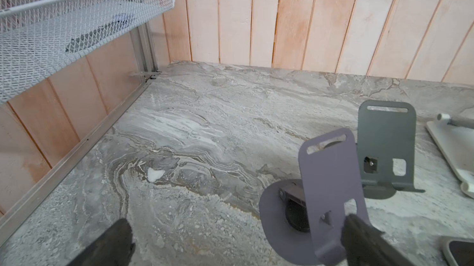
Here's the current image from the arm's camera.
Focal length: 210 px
I need the approach-axis distance from the fingertips to the purple stand located at 330,199. (in meters) 0.056 meters.
How much lateral travel brings the tool tip in line with the purple stand located at 330,199? (in meters) 0.075 meters right.
